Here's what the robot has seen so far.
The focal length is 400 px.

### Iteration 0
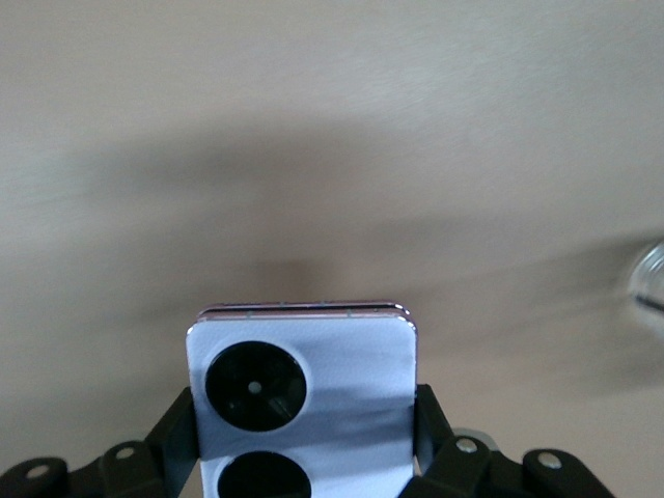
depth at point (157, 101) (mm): 204
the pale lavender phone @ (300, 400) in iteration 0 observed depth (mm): 131
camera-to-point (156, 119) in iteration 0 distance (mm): 207

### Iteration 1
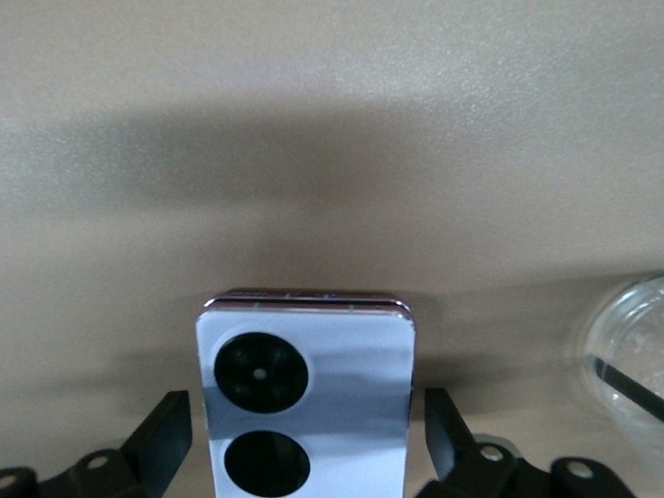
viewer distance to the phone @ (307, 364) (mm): 140
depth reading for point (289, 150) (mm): 134
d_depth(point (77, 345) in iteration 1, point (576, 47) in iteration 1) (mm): 39
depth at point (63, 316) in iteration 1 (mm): 156
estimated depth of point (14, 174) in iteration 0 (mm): 216
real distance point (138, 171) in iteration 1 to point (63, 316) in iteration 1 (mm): 68
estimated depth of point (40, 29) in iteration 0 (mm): 195
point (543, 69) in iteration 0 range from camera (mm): 197
